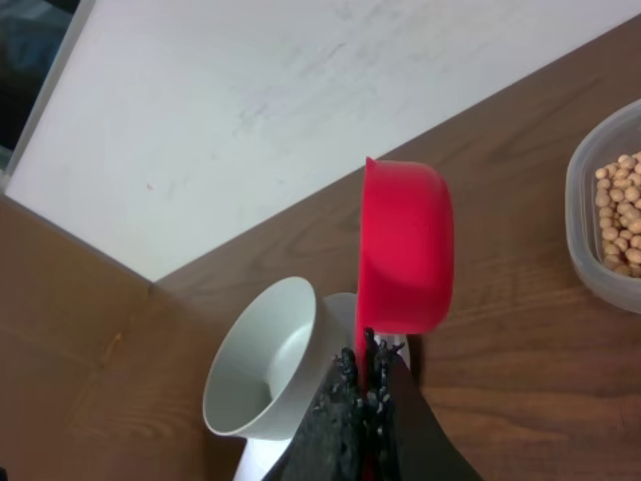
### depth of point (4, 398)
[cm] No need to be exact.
About 84 centimetres.

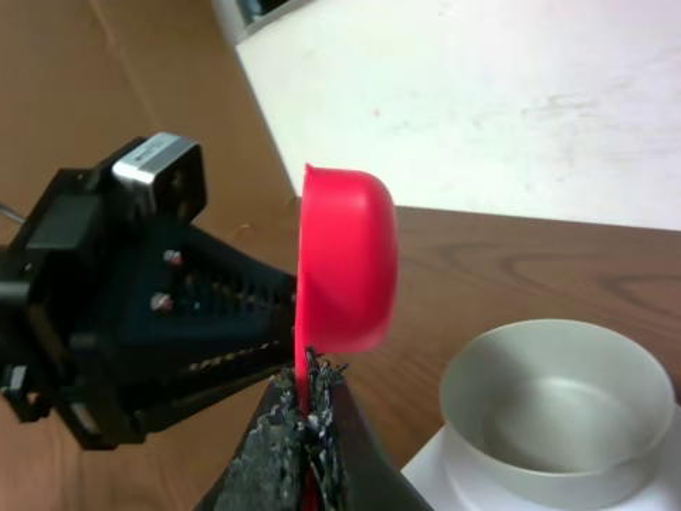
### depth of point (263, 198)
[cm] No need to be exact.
About 100 centimetres.

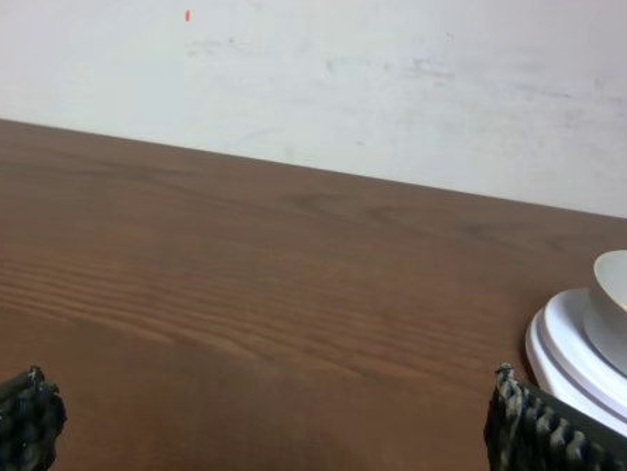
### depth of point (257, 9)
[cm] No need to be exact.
About 53 centimetres.

